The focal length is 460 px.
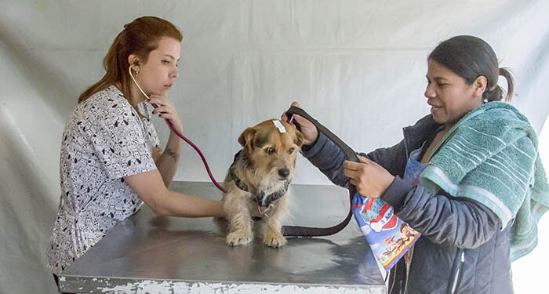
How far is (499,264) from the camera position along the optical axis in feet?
4.93

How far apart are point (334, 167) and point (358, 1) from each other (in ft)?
3.87

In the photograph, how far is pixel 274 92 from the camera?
278 centimetres

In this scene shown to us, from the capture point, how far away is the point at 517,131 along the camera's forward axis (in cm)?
140

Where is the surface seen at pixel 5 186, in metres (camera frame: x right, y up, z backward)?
(-1.65, -0.24, -2.81)

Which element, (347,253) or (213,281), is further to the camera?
(347,253)

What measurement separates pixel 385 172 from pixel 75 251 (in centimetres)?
121

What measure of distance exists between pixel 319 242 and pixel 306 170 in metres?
1.23

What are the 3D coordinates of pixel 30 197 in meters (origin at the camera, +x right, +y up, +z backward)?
(-1.52, -0.31, -2.86)

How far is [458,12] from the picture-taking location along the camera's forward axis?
8.53 feet

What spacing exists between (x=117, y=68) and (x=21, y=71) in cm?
122

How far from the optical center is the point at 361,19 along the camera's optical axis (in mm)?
2688

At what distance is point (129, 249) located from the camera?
5.02 ft

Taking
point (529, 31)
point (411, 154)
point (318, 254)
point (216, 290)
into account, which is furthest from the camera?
point (529, 31)

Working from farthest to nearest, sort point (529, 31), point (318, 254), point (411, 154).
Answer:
point (529, 31) → point (411, 154) → point (318, 254)

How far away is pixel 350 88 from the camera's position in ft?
9.02

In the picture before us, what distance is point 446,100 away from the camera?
1586 mm

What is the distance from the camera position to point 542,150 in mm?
2693

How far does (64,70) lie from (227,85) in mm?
987

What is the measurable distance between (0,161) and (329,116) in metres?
2.02

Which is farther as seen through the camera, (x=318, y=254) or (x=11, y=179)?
(x=11, y=179)

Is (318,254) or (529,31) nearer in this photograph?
(318,254)

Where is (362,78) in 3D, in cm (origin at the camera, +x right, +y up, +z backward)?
(53, 41, -273)
